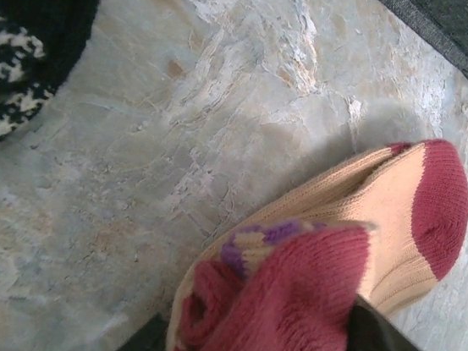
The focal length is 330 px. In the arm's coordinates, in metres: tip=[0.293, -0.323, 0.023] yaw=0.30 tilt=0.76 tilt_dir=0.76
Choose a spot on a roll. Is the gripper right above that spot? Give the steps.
Roll: at (270, 322)
Going straight down, the gripper lands at: (266, 311)
Error right in the image ~ -0.014 m
Error up in the image ~ 0.011 m (as if seen from straight overhead; perspective puts the point's pixel below the landing spot)
Image right, in the arm's axes = (cos(yaw), sin(yaw)) = (cos(0.30), sin(0.30)) = (0.955, 0.296)
Image up, in the arm's axes = (-sin(yaw), cos(yaw)) = (-0.296, 0.955)
Move = error right * image right + error up * image up = -0.014 * (0.955, 0.296) + 0.011 * (-0.296, 0.955) = (-0.017, 0.006) m
Goal = tip + move = (0.293, -0.323) + (-0.017, 0.006) = (0.276, -0.317) m
Distance to move = sqrt((-0.017)**2 + 0.006**2) = 0.018 m
Lined up (within 0.02 m)? 0.018 < 0.02, so yes
